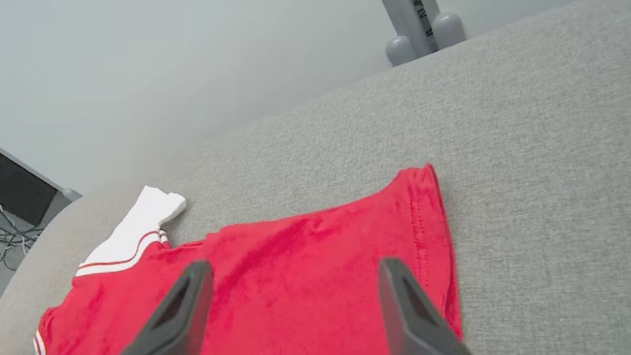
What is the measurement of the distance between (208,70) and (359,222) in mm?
538

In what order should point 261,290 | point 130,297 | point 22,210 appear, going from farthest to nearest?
point 22,210, point 130,297, point 261,290

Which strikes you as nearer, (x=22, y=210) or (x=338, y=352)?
(x=338, y=352)

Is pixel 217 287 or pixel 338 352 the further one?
pixel 217 287

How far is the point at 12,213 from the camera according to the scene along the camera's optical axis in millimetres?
1340

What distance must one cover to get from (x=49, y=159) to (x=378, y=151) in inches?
37.37

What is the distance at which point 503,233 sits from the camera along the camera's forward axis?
21.3 cm

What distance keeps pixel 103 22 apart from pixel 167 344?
72.4 cm

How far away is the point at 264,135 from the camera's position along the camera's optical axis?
1.388 feet

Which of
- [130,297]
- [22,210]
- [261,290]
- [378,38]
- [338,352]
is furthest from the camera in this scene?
[22,210]

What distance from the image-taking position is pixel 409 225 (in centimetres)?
23.3

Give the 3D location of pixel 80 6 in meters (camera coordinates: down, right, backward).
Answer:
(-0.273, -0.374, -0.639)

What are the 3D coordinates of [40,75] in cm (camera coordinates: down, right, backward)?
(-19.6, -52.5, -75.4)

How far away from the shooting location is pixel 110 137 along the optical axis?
871 millimetres

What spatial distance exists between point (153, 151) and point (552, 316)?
33.51 inches

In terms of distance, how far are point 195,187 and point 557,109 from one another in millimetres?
324

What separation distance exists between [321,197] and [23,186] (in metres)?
1.518

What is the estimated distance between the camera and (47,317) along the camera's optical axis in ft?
1.272

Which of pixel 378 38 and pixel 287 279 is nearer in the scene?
pixel 287 279

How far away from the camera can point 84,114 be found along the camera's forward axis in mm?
825

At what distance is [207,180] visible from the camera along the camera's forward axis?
16.59 inches

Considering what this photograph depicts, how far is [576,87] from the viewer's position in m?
0.255

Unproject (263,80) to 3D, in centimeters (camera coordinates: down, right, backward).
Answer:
(-16.4, -9.0, -70.6)
